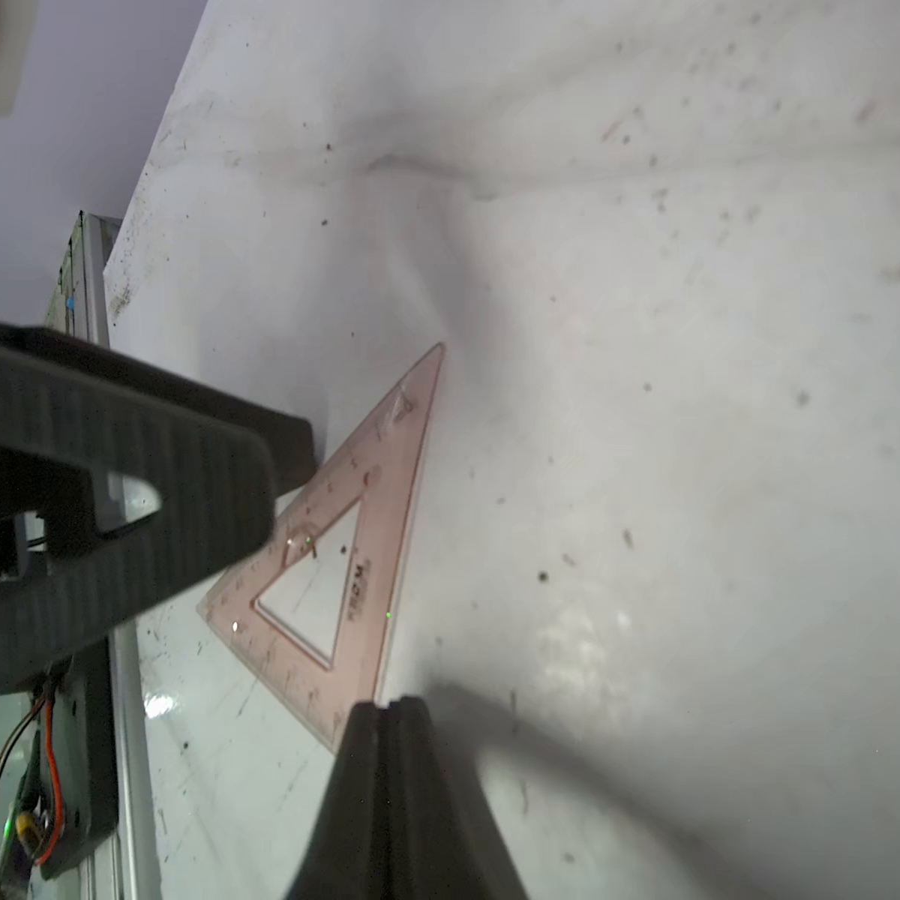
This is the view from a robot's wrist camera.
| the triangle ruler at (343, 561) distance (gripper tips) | 4 cm |
